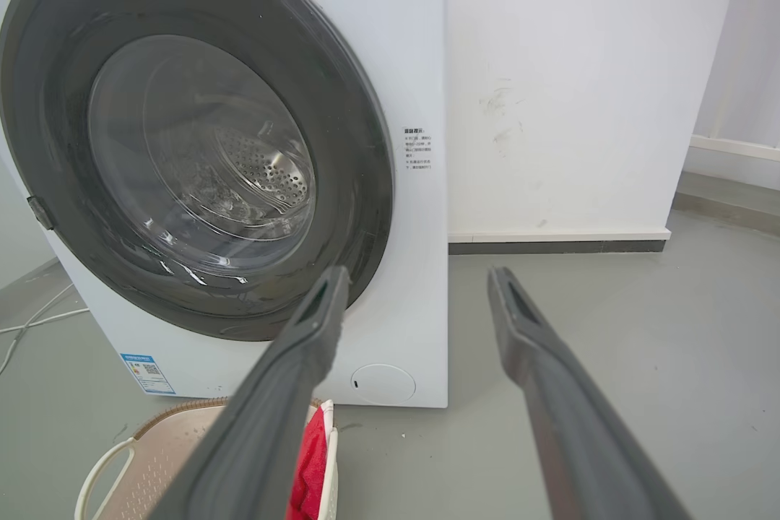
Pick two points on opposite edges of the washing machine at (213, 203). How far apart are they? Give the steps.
Physical size ≈ 53.9 cm
Edges: (27, 203), (445, 203)
Size in pixels = 445 - 27 = 418 px
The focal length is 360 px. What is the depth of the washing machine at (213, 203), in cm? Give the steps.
Distance from the camera = focal length × physical size / size in pixels = 360 × 53.9 / 418 = 46.4 cm
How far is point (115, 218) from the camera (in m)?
0.497
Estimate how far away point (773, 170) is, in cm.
128.4
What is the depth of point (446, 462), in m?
0.603
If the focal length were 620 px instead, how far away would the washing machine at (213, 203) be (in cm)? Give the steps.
Distance from the camera = focal length × physical size / size in pixels = 620 × 53.9 / 418 = 79.9 cm
